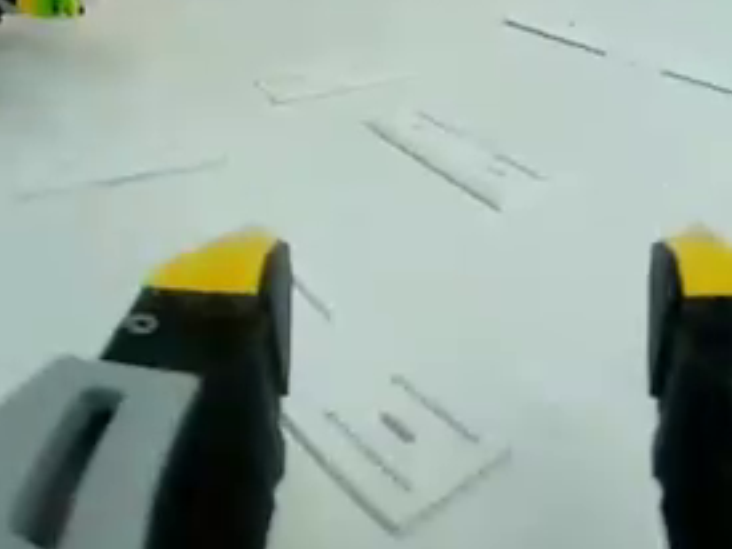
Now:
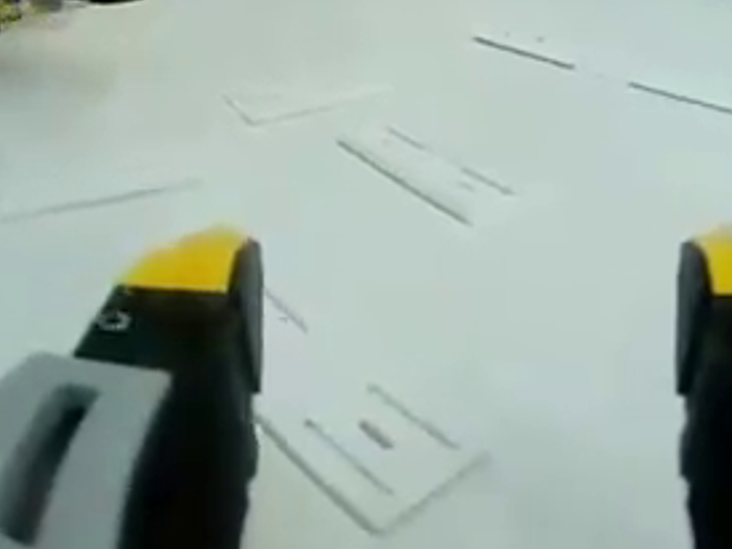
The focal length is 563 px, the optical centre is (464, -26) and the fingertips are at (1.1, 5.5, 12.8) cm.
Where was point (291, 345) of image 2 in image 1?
[314, 335]
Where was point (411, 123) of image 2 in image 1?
[441, 107]
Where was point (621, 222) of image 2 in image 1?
[651, 210]
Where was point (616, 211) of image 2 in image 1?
[646, 199]
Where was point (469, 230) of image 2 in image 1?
[499, 216]
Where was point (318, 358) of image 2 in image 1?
[340, 347]
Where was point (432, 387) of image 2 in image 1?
[457, 379]
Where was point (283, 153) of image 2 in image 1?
[311, 134]
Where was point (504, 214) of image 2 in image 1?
[531, 198]
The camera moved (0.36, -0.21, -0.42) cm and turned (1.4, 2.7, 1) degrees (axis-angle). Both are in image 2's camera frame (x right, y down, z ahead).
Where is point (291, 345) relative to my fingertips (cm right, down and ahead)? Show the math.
In image 1: (314, 335)
Lens distortion: too large to triangulate
Depth by eye ≈ 14.4 cm
Right of the camera ≈ -5.5 cm
Down from the camera ≈ 11.7 cm
Offset = (right, down, depth) - fingertips = (-5.5, 11.7, 14.4) - (1.1, 5.5, 12.8) = (-6.6, 6.2, 1.6) cm
Is that point where the fingertips would close? no
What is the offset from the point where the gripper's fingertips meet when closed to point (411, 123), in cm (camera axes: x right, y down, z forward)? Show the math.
In image 1: (441, 107)
Lens distortion: small
With the camera's turn undone = (441, 107) rotated by (-1.4, -2.7, -1) degrees = (417, 123)
Disparity in x = 417 - 411 = 6 px, too small to triangulate
Depth by eye ≈ 33.3 cm
Right of the camera ≈ -3.2 cm
Down from the camera ≈ 9.1 cm
Offset = (right, down, depth) - fingertips = (-3.2, 9.1, 33.3) - (1.1, 5.5, 12.8) = (-4.3, 3.6, 20.5) cm
Is that point where the fingertips would close? no
